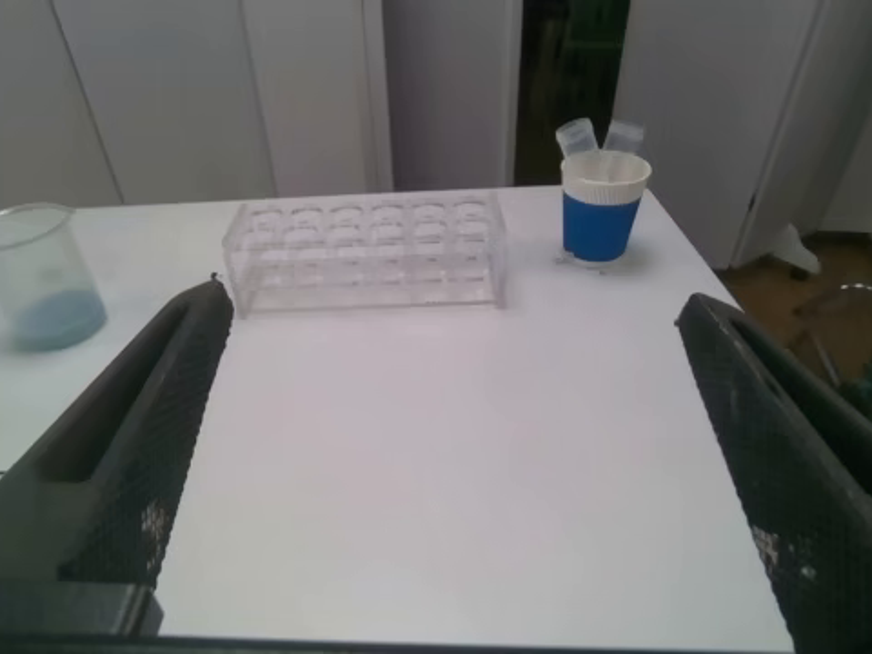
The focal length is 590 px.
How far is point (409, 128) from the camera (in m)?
1.348
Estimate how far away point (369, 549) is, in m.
0.344
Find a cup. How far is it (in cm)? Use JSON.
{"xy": [20, 244], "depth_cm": 44.9}
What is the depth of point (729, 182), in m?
1.536
